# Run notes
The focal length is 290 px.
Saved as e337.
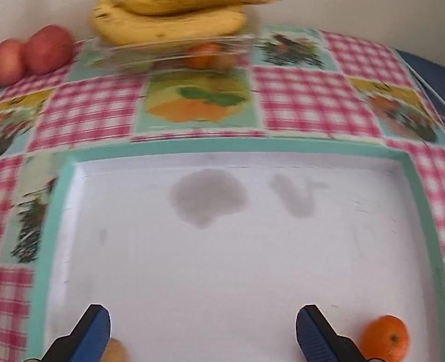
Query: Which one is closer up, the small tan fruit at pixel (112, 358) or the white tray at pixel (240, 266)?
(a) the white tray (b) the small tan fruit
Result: (b)
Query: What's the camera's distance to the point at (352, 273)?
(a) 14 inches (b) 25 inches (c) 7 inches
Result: (c)
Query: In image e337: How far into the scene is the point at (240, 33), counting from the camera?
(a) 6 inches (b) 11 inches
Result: (b)
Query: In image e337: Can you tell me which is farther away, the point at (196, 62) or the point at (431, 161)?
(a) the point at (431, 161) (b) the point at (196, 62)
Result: (b)
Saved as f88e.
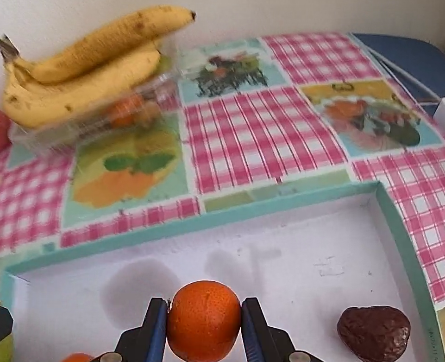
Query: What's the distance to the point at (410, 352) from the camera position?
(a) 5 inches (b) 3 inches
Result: (a)
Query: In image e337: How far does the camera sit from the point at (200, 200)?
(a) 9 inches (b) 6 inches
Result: (a)
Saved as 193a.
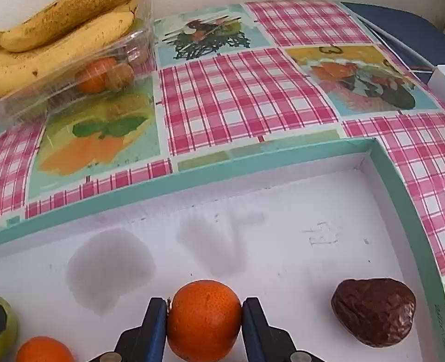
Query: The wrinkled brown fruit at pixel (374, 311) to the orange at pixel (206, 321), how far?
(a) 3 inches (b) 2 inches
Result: (a)
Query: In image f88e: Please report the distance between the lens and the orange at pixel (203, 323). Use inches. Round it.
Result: 4 inches.
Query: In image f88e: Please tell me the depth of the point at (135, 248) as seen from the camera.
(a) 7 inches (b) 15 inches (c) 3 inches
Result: (a)
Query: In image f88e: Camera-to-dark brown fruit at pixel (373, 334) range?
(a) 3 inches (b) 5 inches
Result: (b)
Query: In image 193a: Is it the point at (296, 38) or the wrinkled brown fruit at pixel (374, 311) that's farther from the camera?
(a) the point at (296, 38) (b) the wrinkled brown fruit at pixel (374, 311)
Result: (a)
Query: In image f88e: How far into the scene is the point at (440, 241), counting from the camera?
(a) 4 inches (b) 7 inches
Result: (b)
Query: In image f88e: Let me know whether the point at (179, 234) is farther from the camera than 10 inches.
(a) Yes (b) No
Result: (b)
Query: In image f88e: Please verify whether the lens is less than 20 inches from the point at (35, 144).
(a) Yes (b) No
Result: (a)
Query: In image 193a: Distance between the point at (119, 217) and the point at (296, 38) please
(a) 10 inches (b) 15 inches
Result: (a)
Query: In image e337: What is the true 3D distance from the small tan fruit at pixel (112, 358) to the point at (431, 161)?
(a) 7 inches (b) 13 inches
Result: (b)
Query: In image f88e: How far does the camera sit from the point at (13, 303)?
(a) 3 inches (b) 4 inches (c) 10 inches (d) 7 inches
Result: (d)
